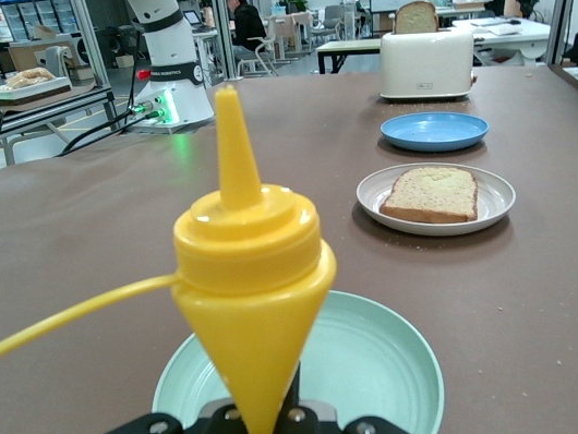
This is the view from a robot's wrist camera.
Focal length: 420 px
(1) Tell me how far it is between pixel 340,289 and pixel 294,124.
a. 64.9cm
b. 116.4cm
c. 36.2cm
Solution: a.
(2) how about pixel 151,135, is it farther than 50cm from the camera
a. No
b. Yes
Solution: b.
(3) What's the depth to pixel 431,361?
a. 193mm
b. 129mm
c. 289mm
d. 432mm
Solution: c.
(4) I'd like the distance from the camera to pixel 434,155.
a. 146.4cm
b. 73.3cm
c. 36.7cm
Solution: b.
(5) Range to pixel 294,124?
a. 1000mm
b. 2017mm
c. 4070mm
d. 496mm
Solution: a.
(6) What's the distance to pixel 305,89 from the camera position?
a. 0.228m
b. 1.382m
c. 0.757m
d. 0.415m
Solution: b.
